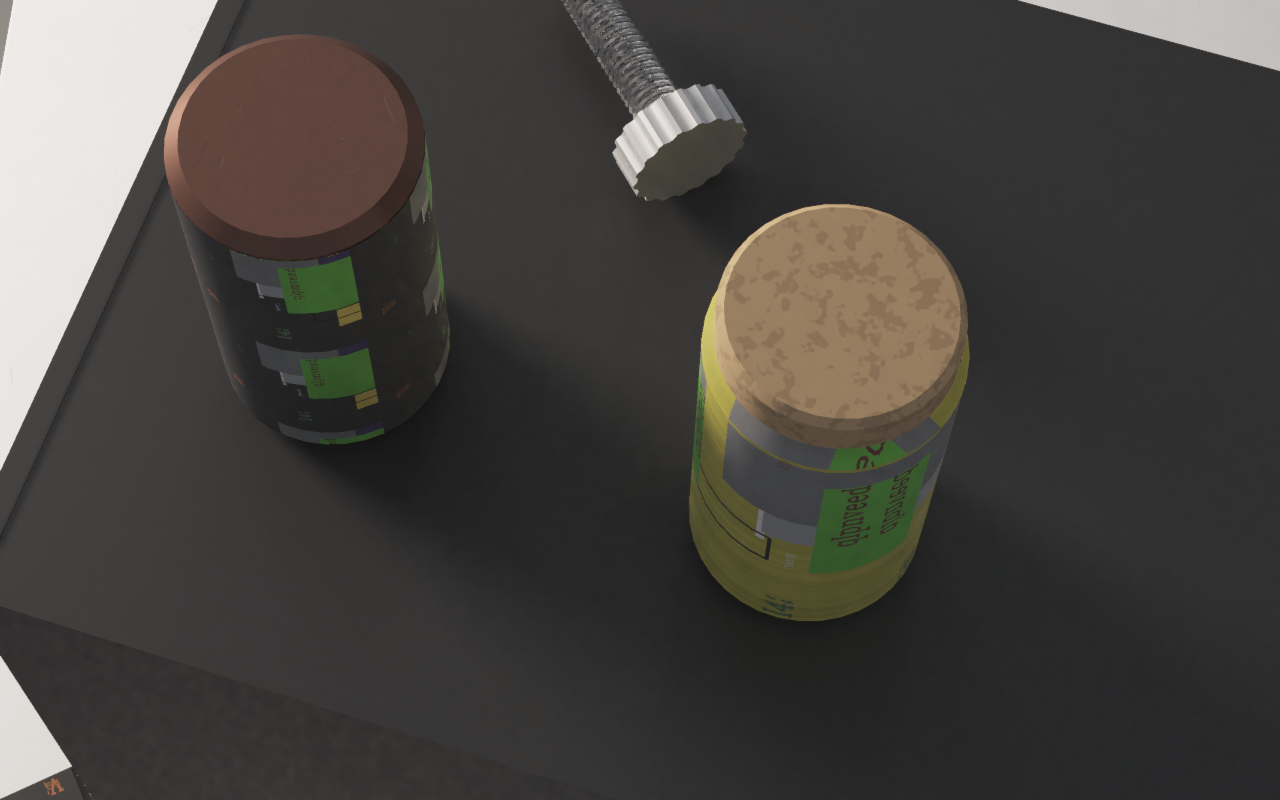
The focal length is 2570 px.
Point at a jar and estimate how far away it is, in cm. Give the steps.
Pixel: (824, 409)
Endpoints: (699, 375), (945, 448)
Size in pixels = √((945 − 699)² + (448 − 375)²) = 257 px
True size ≈ 6.4 cm
Depth = focal length × true size ÷ size in pixels = 2570 × 6.4 ÷ 257 = 64.0 cm
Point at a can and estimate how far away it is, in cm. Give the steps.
Pixel: (313, 235)
Endpoints: (193, 261), (435, 218)
Size in pixels = √((435 − 193)² + (261 − 218)²) = 246 px
True size ≈ 6.3 cm
Depth = focal length × true size ÷ size in pixels = 2570 × 6.3 ÷ 246 = 65.8 cm
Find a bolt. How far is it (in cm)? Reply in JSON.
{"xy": [663, 115], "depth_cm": 75.0}
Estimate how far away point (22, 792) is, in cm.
119.5
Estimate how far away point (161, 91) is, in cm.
141.0
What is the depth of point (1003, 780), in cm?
70.6
